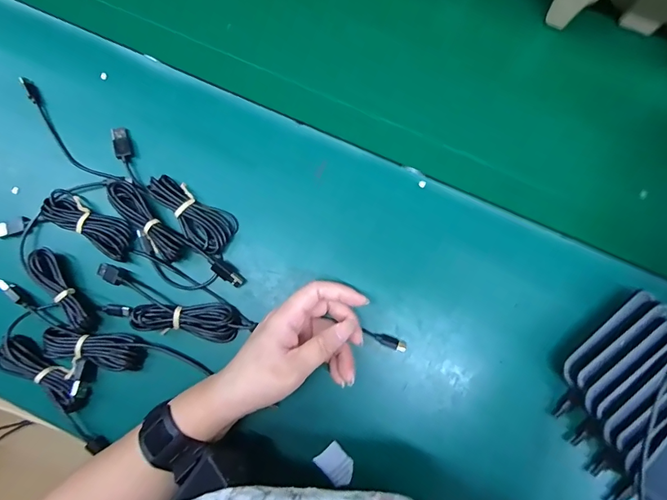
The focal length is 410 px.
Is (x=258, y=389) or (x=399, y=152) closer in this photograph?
(x=258, y=389)

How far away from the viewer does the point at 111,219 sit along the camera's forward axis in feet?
1.24

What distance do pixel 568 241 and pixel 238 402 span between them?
306 mm

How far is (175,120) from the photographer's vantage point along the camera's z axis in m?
0.40

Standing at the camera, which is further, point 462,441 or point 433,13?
point 433,13

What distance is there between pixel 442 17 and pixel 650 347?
36.2 centimetres

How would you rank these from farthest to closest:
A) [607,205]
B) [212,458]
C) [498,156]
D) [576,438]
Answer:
[498,156], [607,205], [576,438], [212,458]

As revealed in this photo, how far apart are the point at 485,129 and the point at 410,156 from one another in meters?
0.08

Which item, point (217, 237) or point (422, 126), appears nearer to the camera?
point (217, 237)

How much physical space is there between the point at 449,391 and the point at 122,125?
390 millimetres

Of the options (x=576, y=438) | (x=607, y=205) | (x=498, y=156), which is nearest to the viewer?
(x=576, y=438)

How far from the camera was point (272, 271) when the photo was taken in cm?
38.1

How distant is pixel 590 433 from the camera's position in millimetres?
345

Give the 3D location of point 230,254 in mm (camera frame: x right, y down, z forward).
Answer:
(-96, 4, 378)

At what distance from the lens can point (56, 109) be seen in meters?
0.40

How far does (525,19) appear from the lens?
16.14 inches

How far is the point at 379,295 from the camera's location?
37.9cm

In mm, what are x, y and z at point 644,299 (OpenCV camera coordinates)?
(252, 40, 336)

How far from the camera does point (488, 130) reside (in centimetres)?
45.1

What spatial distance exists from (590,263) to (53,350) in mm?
473

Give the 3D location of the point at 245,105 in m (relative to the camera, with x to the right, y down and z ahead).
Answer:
(-0.086, -0.142, 0.401)

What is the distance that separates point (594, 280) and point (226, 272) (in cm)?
31.4

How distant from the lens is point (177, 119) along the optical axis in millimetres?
400
